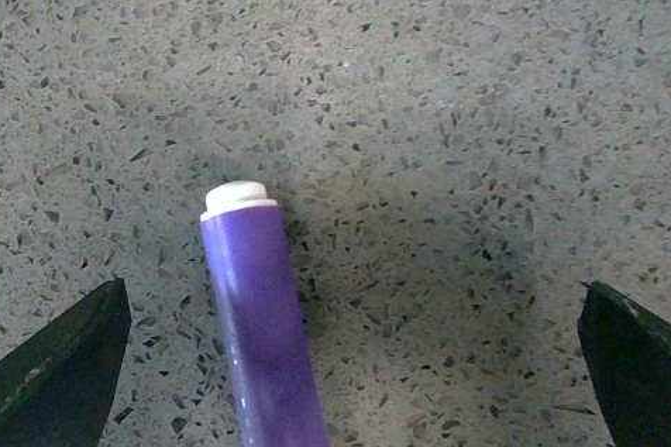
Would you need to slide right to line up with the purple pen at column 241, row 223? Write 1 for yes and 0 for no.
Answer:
0
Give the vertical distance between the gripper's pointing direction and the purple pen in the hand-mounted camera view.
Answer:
In tool coordinates, the vertical delta from the gripper's pointing axis to the purple pen is 1.2 cm up.
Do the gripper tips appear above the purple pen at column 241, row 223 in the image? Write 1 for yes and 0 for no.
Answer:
0.
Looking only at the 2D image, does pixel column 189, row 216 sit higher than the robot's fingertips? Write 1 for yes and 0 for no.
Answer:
1.
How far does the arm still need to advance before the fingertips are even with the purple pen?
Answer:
Along where the gripper points, the separation between its tips and the purple pen is 0.8 cm.
